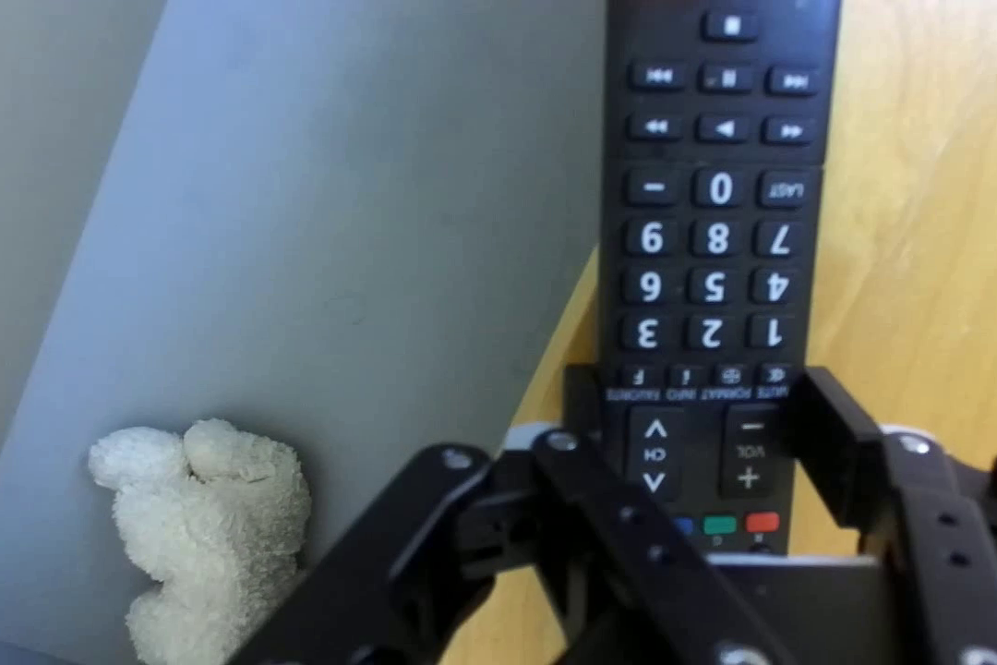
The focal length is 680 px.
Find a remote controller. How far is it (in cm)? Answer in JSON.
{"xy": [719, 66], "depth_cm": 13.9}
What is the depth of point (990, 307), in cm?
18.7
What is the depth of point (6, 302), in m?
0.34
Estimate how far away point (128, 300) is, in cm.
38.3
